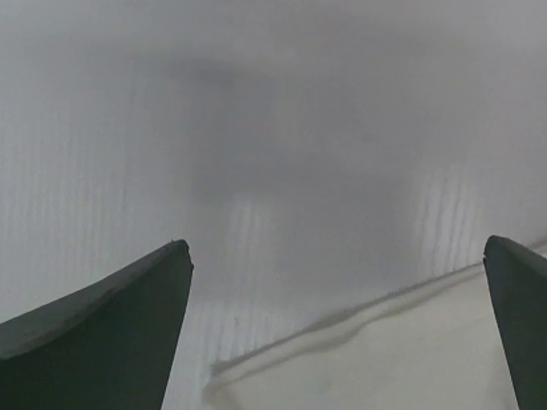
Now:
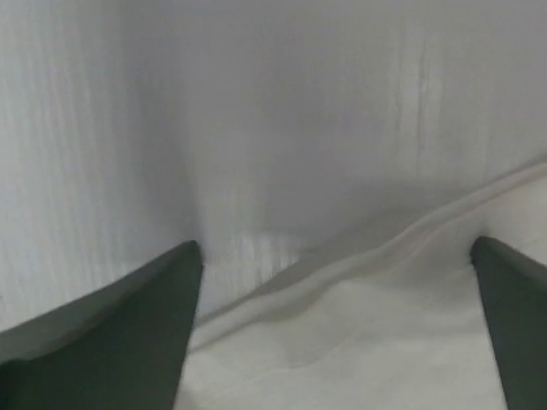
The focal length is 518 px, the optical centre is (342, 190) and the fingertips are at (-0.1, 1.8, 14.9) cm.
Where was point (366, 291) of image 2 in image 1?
[390, 331]
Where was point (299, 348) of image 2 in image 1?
[333, 376]
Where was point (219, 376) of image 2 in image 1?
[266, 396]
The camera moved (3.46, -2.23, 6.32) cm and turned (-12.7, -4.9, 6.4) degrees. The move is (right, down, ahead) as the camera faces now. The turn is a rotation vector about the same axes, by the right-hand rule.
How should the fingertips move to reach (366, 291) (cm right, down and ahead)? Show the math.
In image 1: (390, 331)
Lens distortion: small
With the camera's turn undone = (390, 331) rotated by (12.7, 4.9, -6.4) degrees = (442, 206)
Shift in y = 206 - 291 = -85 px
Pixels from centre = 206 - 190 = 16 px
Depth = (focal length * move down - pixels from centre * move ahead) / shift = (518 * (-2.23) - 16 * 6.32) / (-85) = (-1155.14 - 101.12) / (-85) = -1256.26 / (-85) = 14.8 cm
Right of the camera = (x - centre x) * depth / focal length = (366 - 342) * 14.8 / 518 = 0.7 cm
Down from the camera = (y - centre y) * depth / focal length = (291 - 190) * 14.8 / 518 = 2.9 cm
Offset = (right, down, depth) - fingertips = (0.7, 2.9, 14.8) - (-0.1, 1.8, 14.9) = (0.8, 1.1, -0.1) cm
Is that point where the fingertips would close? yes
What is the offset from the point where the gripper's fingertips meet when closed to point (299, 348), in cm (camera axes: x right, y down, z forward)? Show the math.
In image 1: (333, 376)
Lens distortion: small
With the camera's turn undone = (333, 376) rotated by (12.7, 4.9, -6.4) degrees = (390, 252)
Shift in y = 252 - 348 = -96 px
Pixels from centre = 252 - 190 = 62 px
Depth = (focal length * move down - pixels from centre * move ahead) / shift = (518 * (-2.23) - 62 * 6.32) / (-96) = (-1155.14 - 391.84) / (-96) = -1546.98 / (-96) = 16.1 cm
Right of the camera = (x - centre x) * depth / focal length = (299 - 342) * 16.1 / 518 = -1.3 cm
Down from the camera = (y - centre y) * depth / focal length = (348 - 190) * 16.1 / 518 = 4.9 cm
Offset = (right, down, depth) - fingertips = (-1.3, 4.9, 16.1) - (-0.1, 1.8, 14.9) = (-1.2, 3.1, 1.2) cm
Is that point where the fingertips would close? no
